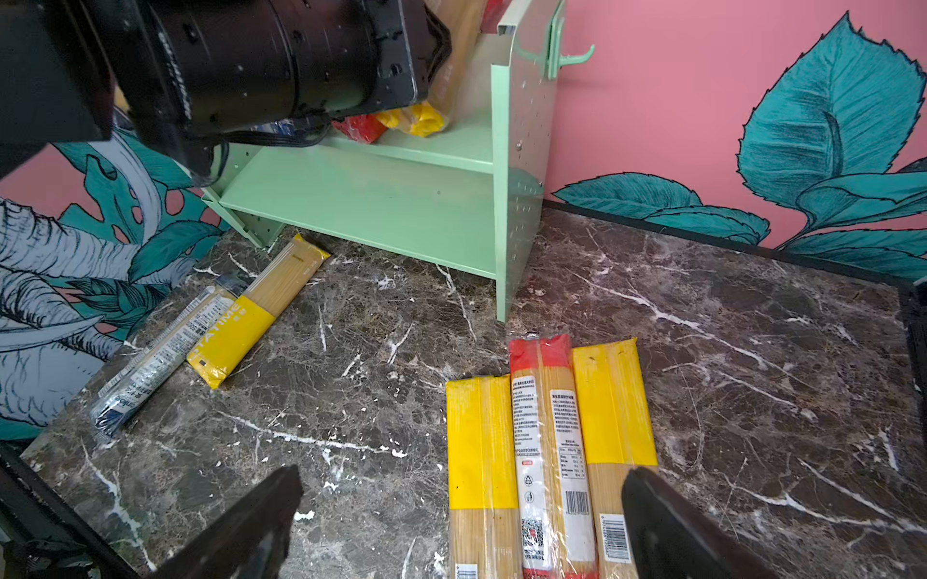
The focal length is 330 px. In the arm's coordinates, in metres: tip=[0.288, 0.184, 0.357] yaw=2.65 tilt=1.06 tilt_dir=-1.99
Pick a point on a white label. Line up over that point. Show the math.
White label: at (616, 547)
Spot straight below the gripper: (496, 517)
Error right in the picture ≈ 0.119 m
Error up in the picture ≈ -0.027 m
Picture right, in the arm's axes = (cos(yaw), sin(yaw)) = (cos(2.65), sin(2.65)) = (-0.882, 0.472)
Picture up, in the arm's axes = (-sin(yaw), cos(yaw)) = (-0.472, -0.882)
Move = error right × picture right + error up × picture up = 0.119 × (-0.882, 0.472) + (-0.027) × (-0.472, -0.882) = (-0.092, 0.080) m
Target = tip + move = (0.288, 0.184) + (-0.092, 0.080) = (0.196, 0.264) m
Distance to move = √((-0.092)² + 0.080²) = 0.122 m
Lined up already (within 0.02 m)? 0.122 ≥ 0.02, so no
